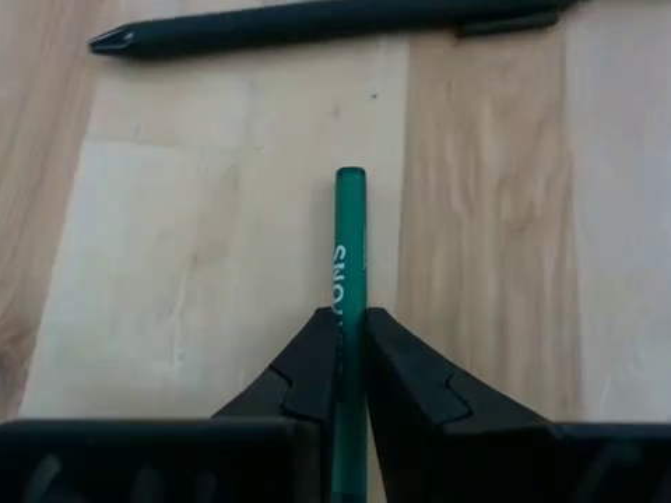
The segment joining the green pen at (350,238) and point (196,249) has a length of 3 cm.
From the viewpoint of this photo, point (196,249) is 9 cm away.
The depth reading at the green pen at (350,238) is 9 cm.
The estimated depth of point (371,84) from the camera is 10 cm.
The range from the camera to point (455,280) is 10 cm.
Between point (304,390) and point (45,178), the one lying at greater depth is point (45,178).
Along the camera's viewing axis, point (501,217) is 10 cm out.
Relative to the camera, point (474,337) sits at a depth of 9 cm.
